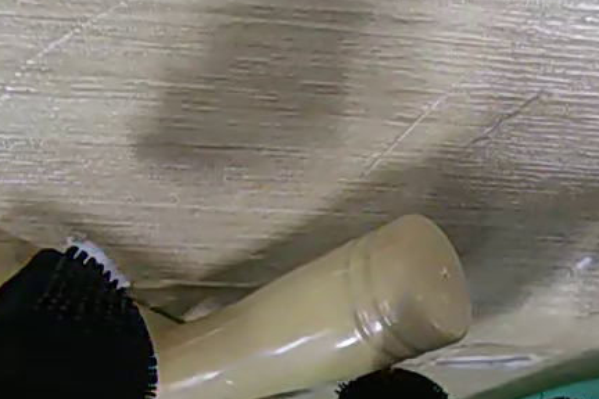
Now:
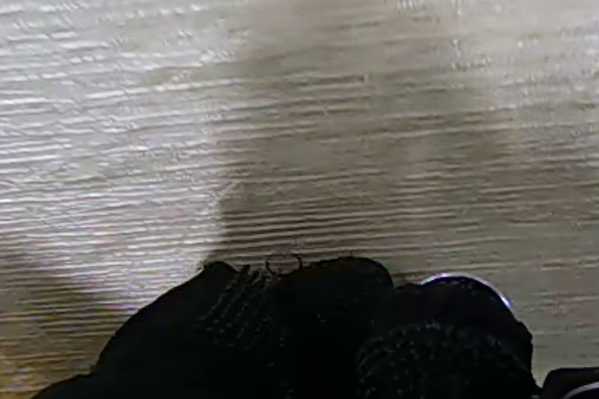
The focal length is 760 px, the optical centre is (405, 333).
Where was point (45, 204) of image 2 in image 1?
out of view
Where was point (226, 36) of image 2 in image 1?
out of view
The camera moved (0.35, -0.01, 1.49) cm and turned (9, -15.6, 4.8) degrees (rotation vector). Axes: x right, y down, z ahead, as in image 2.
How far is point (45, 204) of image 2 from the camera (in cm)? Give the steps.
In image 1: out of view, so can't triangulate
Estimated depth ≈ 9.7 cm
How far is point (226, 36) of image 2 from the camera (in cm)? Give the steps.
In image 1: out of view, so can't triangulate
Estimated depth ≈ 7.9 cm
